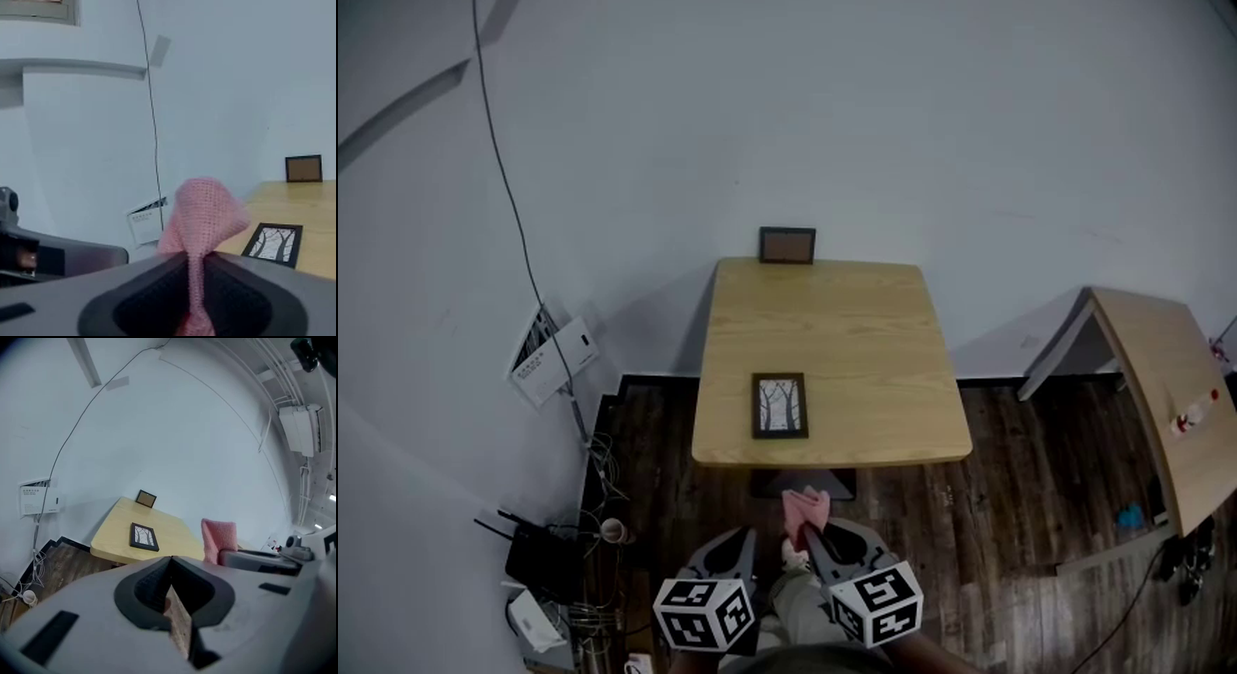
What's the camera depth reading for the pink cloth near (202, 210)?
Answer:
Around 4.1 inches.
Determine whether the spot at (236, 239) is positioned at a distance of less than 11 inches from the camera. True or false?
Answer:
False
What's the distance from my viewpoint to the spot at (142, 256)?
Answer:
It's roughly 38.6 inches from the lens.
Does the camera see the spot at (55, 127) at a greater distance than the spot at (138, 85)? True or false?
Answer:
False
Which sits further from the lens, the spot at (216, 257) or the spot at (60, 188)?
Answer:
The spot at (60, 188) is further.
